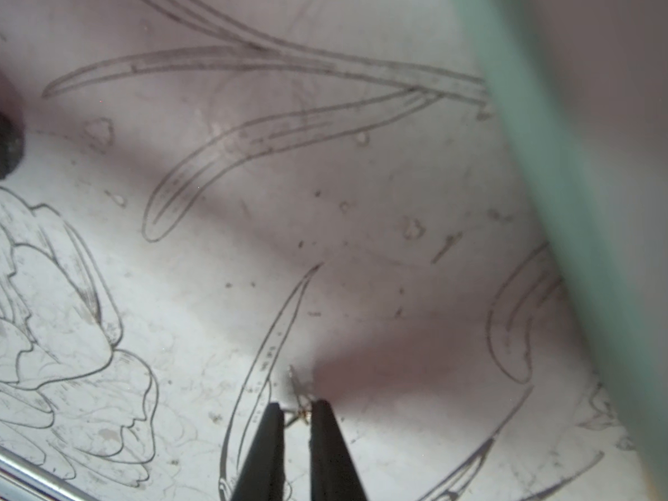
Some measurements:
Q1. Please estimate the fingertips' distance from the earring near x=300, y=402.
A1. 0.7cm.

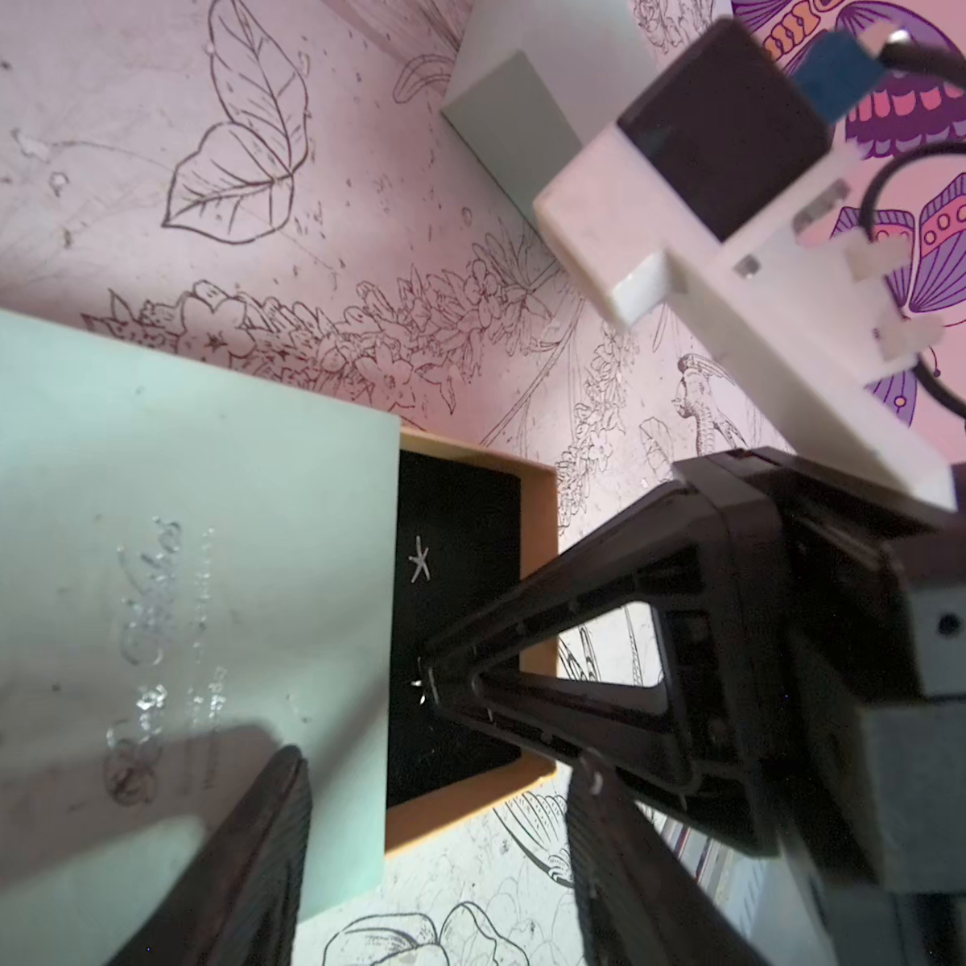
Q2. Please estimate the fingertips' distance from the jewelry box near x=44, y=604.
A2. 6.7cm.

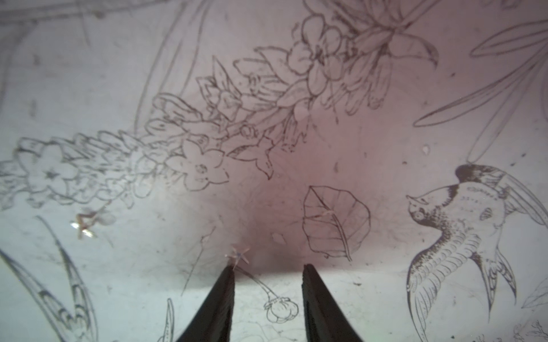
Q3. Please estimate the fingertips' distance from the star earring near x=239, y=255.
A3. 1.9cm.

